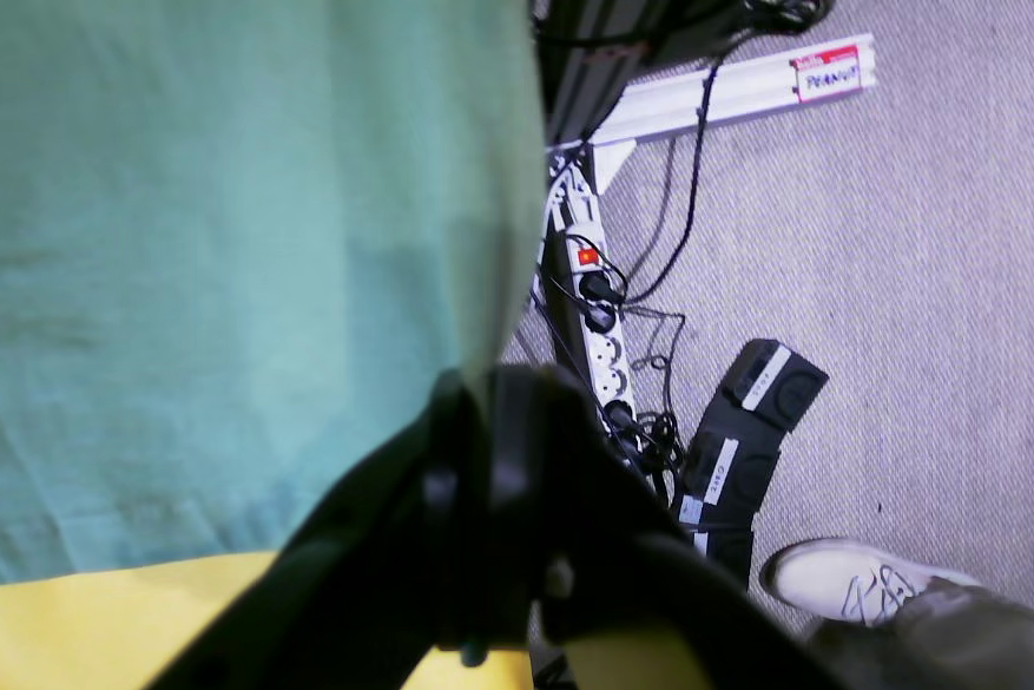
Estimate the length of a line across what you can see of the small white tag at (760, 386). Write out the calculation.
True size ≈ 9.9 cm
Edges: (746, 408), (786, 348)
Size in the image = √((786 − 746)² + (408 − 348)²) = 72 px
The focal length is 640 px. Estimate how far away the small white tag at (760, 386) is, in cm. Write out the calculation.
Distance = focal length × true size / size in the image = 640 × 9.9 / 72 = 88.0 cm
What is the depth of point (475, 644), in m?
0.097
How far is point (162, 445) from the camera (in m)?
0.180
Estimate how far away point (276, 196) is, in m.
0.170
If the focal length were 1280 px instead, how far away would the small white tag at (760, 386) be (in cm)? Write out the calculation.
Distance = focal length × true size / size in the image = 1280 × 9.9 / 72 = 176.0 cm
